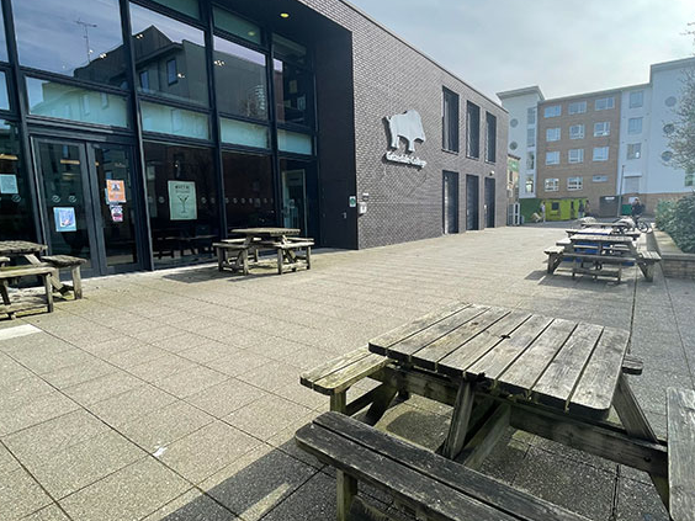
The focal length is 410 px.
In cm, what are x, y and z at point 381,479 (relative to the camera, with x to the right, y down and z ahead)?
(12, 76, 141)

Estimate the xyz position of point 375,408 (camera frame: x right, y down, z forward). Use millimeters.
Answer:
(178, 890, 2433)

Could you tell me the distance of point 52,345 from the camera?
4.36m

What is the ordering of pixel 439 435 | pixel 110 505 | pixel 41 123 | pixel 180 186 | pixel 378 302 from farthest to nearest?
pixel 180 186
pixel 41 123
pixel 378 302
pixel 439 435
pixel 110 505

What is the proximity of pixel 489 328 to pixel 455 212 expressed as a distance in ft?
58.4

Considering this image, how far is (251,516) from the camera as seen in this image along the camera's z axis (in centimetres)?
184

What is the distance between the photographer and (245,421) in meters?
2.68

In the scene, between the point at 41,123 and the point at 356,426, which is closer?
the point at 356,426

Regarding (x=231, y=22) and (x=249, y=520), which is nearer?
(x=249, y=520)

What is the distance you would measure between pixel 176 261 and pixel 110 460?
24.3 ft

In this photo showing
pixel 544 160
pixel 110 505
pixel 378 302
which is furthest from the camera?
pixel 544 160

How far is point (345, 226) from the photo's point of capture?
12485 mm

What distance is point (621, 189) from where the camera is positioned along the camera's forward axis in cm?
3869

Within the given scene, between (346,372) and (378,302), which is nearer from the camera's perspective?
(346,372)

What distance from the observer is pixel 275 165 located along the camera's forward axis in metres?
11.3

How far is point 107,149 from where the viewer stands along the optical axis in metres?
8.22

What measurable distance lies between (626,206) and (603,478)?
4439cm

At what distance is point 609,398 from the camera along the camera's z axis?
1.49 m

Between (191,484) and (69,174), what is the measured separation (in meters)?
7.52

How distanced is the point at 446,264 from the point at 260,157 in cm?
562

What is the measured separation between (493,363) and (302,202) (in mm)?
11384

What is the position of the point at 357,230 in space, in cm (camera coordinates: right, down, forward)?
(37, -90, 1231)

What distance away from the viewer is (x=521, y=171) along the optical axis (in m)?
46.1
